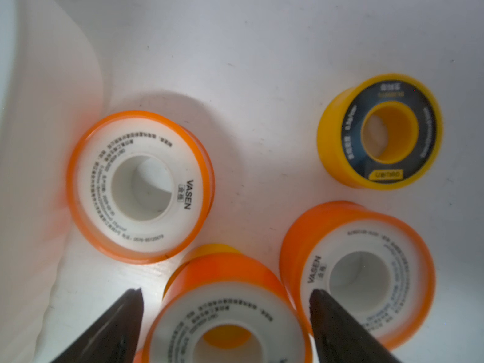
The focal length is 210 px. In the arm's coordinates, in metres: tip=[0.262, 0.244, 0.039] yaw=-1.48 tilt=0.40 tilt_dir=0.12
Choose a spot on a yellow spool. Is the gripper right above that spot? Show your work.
Yellow spool: pixel (393, 101)
Spot straight below the gripper: (222, 301)
Gap right in the picture ≈ 0.084 m
Gap up in the picture ≈ 0.089 m
Picture right, in the arm's axes = (cos(yaw), sin(yaw)) = (cos(-1.48), sin(-1.48)) = (0.091, -0.996)
Picture up, in the arm's axes = (-sin(yaw), cos(yaw)) = (0.996, 0.091)
Move = gap right × picture right + gap up × picture up = 0.084 × (0.091, -0.996) + 0.089 × (0.996, 0.091) = (0.096, -0.076) m
Goal = tip + move = (0.262, 0.244) + (0.096, -0.076) = (0.358, 0.168) m
Distance to move = √(0.096² + (-0.076)²) = 0.122 m
Lined up (within 0.02 m)? 0.122 ≥ 0.02, so no
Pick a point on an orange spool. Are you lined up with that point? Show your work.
Orange spool: pixel (378, 271)
Spot straight below the gripper: (222, 301)
Gap right in the picture ≈ 0.085 m
Gap up in the picture ≈ 0.005 m
Picture right, in the arm's axes = (cos(yaw), sin(yaw)) = (cos(-1.48), sin(-1.48)) = (0.091, -0.996)
Picture up, in the arm's axes = (-sin(yaw), cos(yaw)) = (0.996, 0.091)
Move = gap right × picture right + gap up × picture up = 0.085 × (0.091, -0.996) + 0.005 × (0.996, 0.091) = (0.013, -0.084) m
Goal = tip + move = (0.262, 0.244) + (0.013, -0.084) = (0.275, 0.160) m
Distance to move = √(0.013² + (-0.084)²) = 0.085 m
Lined up (within 0.02 m)? 0.085 ≥ 0.02, so no
